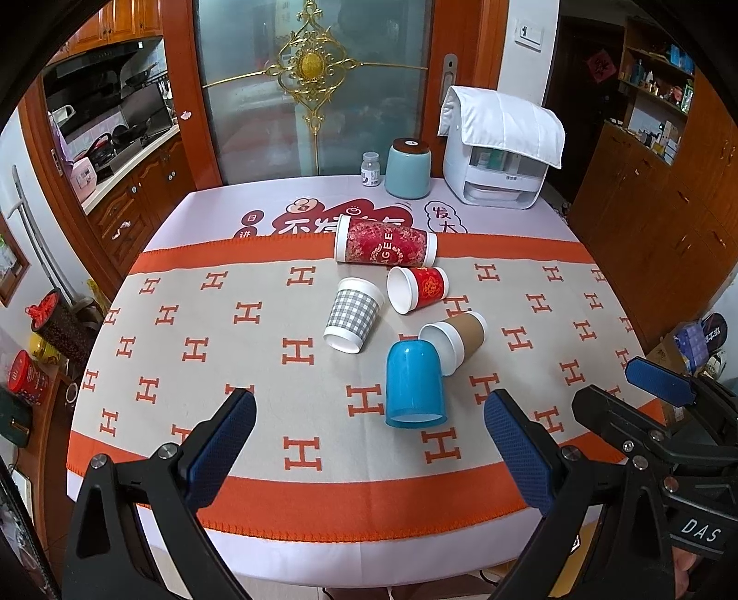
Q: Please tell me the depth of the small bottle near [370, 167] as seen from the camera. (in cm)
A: In this image, the depth of the small bottle near [370, 167] is roughly 65.3 cm.
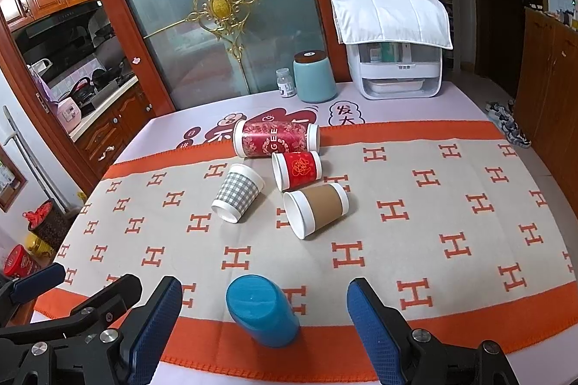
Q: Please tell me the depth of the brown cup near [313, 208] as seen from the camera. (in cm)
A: In this image, the depth of the brown cup near [313, 208] is roughly 37.2 cm.
